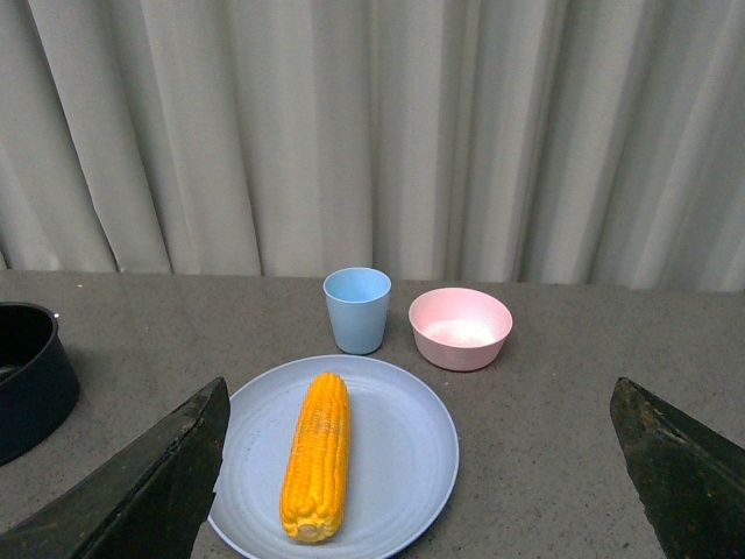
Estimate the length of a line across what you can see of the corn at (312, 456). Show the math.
Actual size: about 4.6 cm
Endpoints: (290, 454), (347, 460)
Size in pixels = sqrt((347 - 290)^2 + (460 - 454)^2) = 57 px
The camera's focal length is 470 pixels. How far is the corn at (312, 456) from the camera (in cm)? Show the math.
Depth = focal length * actual size / size in pixels = 470 * 4.6 / 57 = 37.9 cm
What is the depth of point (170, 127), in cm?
59.0
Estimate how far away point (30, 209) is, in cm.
67.6
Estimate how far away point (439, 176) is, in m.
0.631
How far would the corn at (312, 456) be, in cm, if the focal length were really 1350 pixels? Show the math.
Depth = focal length * actual size / size in pixels = 1350 * 4.6 / 57 = 108.9 cm
